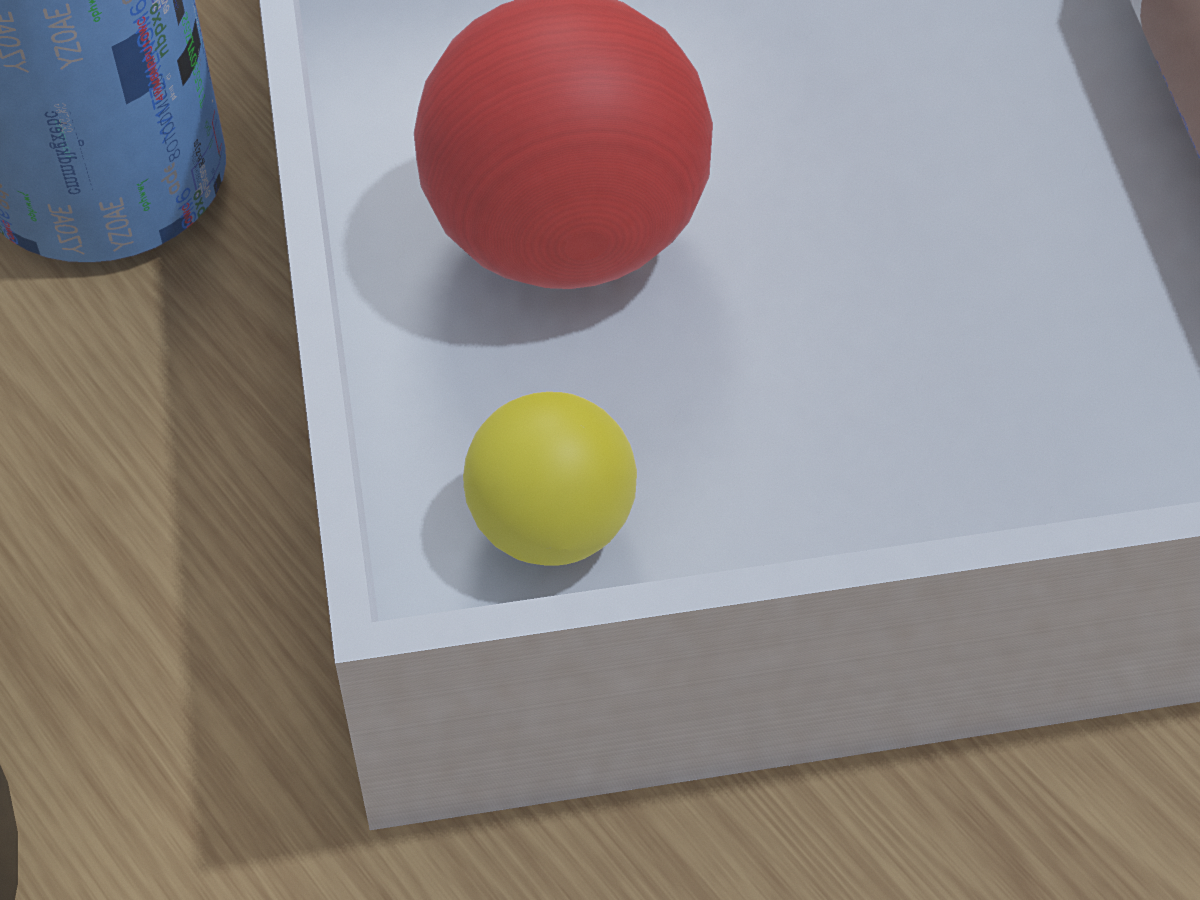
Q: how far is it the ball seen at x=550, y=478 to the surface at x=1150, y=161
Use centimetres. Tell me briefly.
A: Estimated: 21 cm.
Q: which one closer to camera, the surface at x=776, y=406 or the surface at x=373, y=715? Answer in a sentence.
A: The surface at x=373, y=715 is nearer.
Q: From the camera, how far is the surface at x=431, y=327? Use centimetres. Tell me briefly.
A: Depth: 54 cm.
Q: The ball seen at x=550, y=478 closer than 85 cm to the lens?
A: Yes
